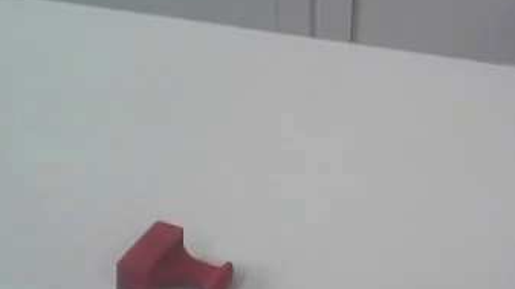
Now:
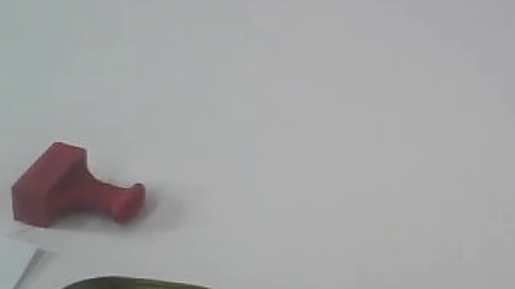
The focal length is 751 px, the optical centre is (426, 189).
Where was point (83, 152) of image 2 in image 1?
[180, 230]
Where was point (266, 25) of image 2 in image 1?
[347, 111]
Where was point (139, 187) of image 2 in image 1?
[229, 266]
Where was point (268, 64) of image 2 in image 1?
[348, 150]
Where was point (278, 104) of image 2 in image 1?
[357, 190]
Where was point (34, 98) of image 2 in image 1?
[137, 175]
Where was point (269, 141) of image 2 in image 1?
[347, 225]
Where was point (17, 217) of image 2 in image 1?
out of view
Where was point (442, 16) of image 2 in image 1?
[512, 107]
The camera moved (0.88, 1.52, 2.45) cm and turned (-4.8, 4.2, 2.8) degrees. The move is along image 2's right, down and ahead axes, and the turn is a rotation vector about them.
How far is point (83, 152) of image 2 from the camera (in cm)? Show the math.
In image 1: (180, 230)
Lens distortion: small
Without the rotation = (180, 230) rotated by (4.8, -4.2, -2.8) degrees = (119, 181)
Disparity in x = 119 − 83 = 36 px
Pixels from centre = 119 − 426 = -307 px
Depth = (focal length × move right − pixels from centre × move ahead) ÷ disparity = (751 × 0.88 − (-307) × 2.45) ÷ 36 = (660.88 − (-752.15)) ÷ 36 = 1413.03 ÷ 36 = 39.3 cm
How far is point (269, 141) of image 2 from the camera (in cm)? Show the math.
In image 1: (347, 225)
Lens distortion: small
Without the rotation = (347, 225) rotated by (4.8, -4.2, -2.8) degrees = (291, 167)
Disparity in y = 167 − 141 = 26 px
Pixels from centre = 167 − 189 = -22 px
Depth = (focal length × move down − pixels from centre × move ahead) ÷ disparity = (751 × 1.52 − (-22) × 2.45) ÷ 26 = (1141.52 − (-53.9)) ÷ 26 = 1195.42 ÷ 26 = 46.0 cm
